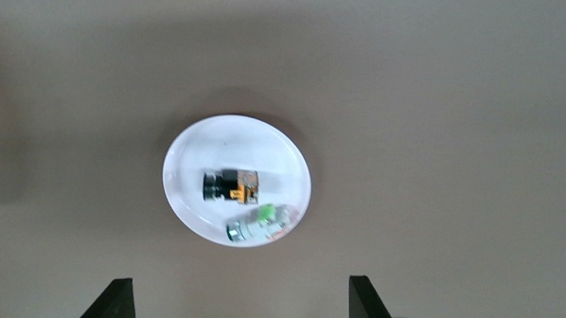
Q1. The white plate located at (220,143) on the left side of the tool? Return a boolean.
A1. true

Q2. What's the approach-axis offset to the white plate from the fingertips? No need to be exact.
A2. 293 millimetres.

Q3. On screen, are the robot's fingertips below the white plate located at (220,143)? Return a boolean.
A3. True.

